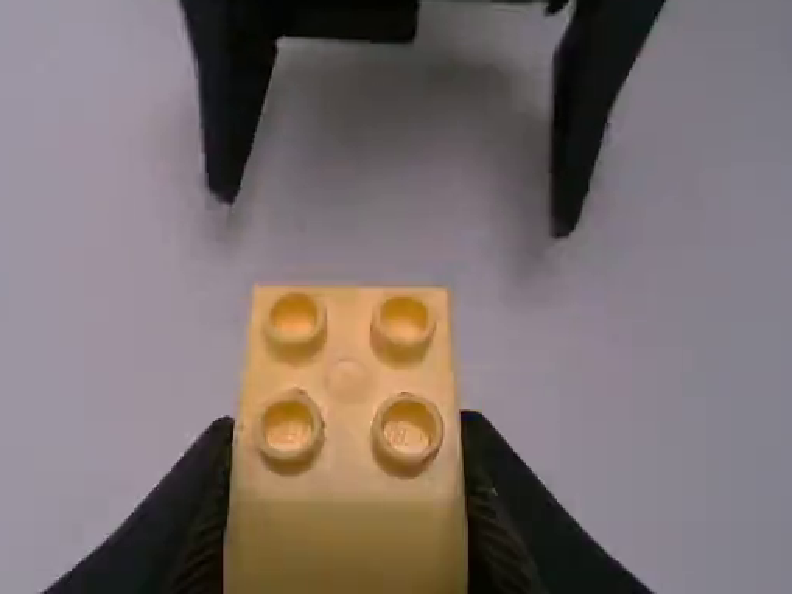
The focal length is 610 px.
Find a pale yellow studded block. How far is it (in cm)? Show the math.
Position in the image: (349, 478)
Edges: (234, 440), (459, 440)
Size in pixels = 459 - 234 = 225 px
Actual size ~ 3.2 cm
Distance from the camera = focal length * actual size / size in pixels = 610 * 3.2 / 225 = 8.7 cm
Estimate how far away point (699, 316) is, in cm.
18.7
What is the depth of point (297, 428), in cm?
8.6
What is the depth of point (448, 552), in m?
0.079
